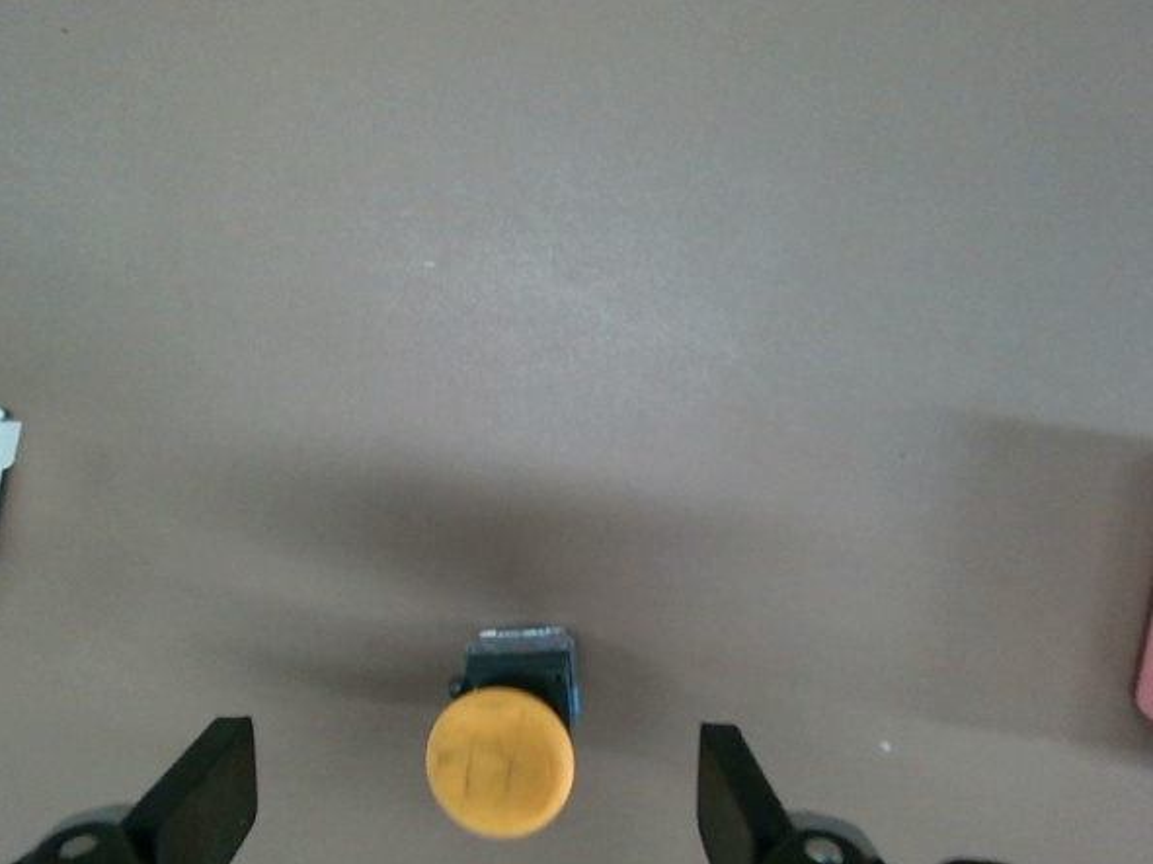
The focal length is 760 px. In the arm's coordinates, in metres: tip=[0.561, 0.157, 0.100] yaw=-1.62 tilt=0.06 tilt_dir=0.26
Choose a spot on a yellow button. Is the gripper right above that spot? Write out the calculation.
Yellow button: pixel (500, 759)
Where the gripper would land: (493, 688)
Offset right in the picture ≈ 0.002 m
Offset up in the picture ≈ -0.018 m
Picture right, in the arm's axes = (cos(yaw), sin(yaw)) = (cos(-1.62), sin(-1.62)) = (-0.049, -0.999)
Picture up, in the arm's axes = (-sin(yaw), cos(yaw)) = (0.999, -0.049)
Move = offset right × picture right + offset up × picture up = 0.002 × (-0.049, -0.999) + (-0.018) × (0.999, -0.049) = (-0.018, -0.001) m
Goal = tip + move = (0.561, 0.157) + (-0.018, -0.001) = (0.543, 0.156) m
Length of the move = √((-0.018)² + (-0.001)²) = 0.018 m
Lined up (within 0.02 m)? 0.018 < 0.02, so yes
